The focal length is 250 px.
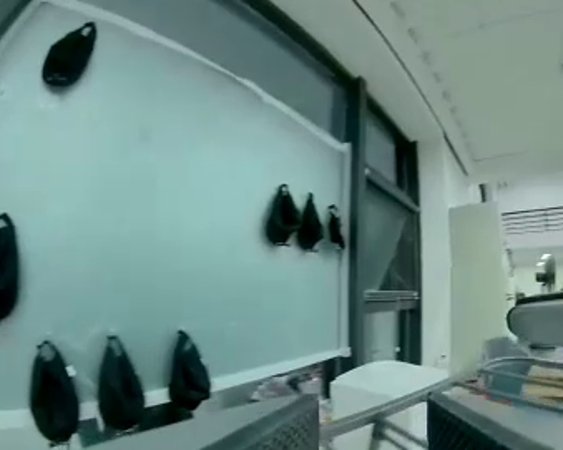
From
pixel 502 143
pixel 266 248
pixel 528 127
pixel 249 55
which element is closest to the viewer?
pixel 266 248

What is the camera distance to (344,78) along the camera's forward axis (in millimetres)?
1627

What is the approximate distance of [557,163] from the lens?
1.779 m

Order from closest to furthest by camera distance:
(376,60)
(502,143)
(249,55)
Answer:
(249,55) → (376,60) → (502,143)

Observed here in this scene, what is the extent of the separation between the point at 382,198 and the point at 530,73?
1.682 m

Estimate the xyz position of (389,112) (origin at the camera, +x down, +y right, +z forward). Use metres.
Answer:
(-0.963, 0.817, 1.888)

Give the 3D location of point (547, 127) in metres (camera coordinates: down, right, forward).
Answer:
(-1.215, 2.585, 1.619)

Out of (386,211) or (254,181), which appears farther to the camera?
(386,211)

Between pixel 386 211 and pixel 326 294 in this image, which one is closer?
pixel 326 294

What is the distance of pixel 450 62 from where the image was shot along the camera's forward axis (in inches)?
60.33

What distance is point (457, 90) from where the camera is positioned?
175.0cm

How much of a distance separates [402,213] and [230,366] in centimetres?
172.0

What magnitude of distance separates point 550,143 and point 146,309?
3745 mm

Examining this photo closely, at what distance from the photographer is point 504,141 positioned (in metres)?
2.091

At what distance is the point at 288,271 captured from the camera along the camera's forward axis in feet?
3.681

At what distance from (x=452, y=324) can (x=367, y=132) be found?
1677 millimetres

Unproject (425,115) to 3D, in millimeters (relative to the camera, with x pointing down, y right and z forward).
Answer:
(-974, 1123, 1817)

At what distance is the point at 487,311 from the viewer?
130.5cm

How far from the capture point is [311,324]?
45.01 inches

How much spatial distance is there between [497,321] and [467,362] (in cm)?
40.4

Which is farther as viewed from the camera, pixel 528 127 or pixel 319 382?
pixel 528 127

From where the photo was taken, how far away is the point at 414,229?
1932 mm

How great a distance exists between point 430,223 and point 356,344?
1298 mm
